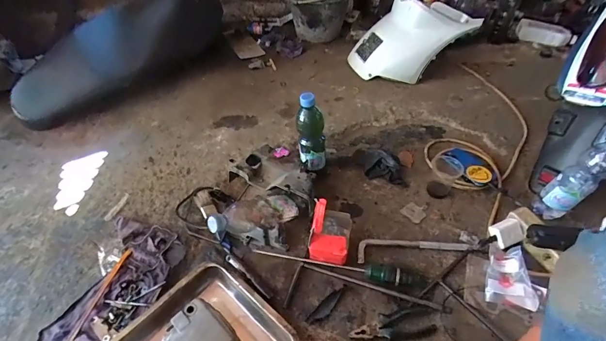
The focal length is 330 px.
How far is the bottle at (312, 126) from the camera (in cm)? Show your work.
Opposite edges: (307, 91), (313, 171)
Real size parallel to the image plane ≈ 19.2 cm
Size in the image = √((313 − 307)² + (171 − 91)²) = 80 px
Depth = focal length × real size / size in the image = 330 × 19.2 / 80 = 79.2 cm
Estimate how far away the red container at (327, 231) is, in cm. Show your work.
Opposite edges: (324, 198), (314, 260)
Real size parallel to the image plane ≈ 12.7 cm
Size in the image = √((324 − 314)² + (260 − 198)²) = 63 px
Depth = focal length × real size / size in the image = 330 × 12.7 / 63 = 66.5 cm
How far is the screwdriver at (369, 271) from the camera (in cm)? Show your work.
Opposite edges: (253, 249), (424, 286)
Real size parallel to the image plane ≈ 36.1 cm
Size in the image = √((424 − 253)² + (286 − 249)²) = 175 px
Depth = focal length × real size / size in the image = 330 × 36.1 / 175 = 68.1 cm
